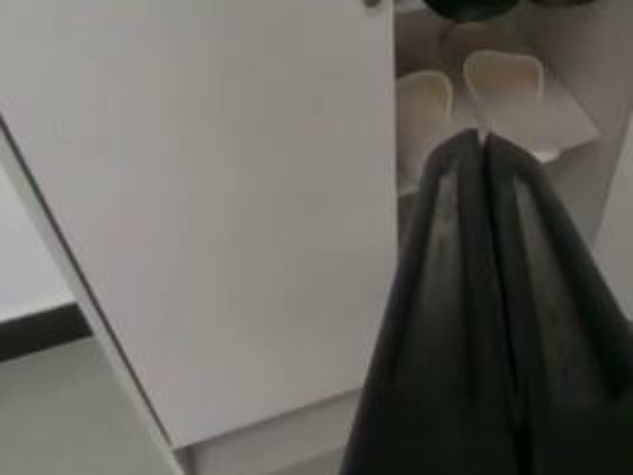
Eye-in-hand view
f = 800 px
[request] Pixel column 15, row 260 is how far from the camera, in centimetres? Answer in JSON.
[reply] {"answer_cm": 109.8}
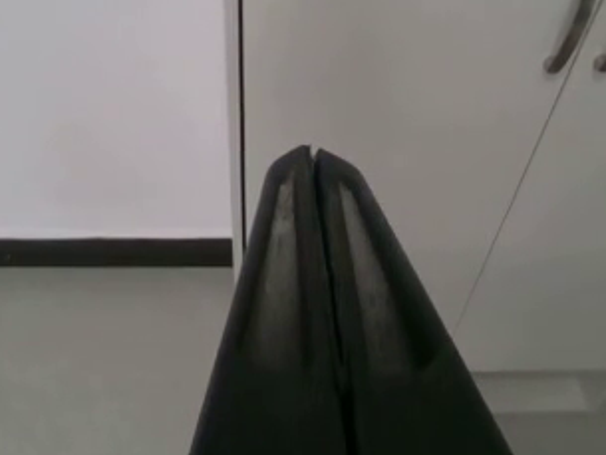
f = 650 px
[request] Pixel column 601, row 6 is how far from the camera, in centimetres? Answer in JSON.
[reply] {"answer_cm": 51.4}
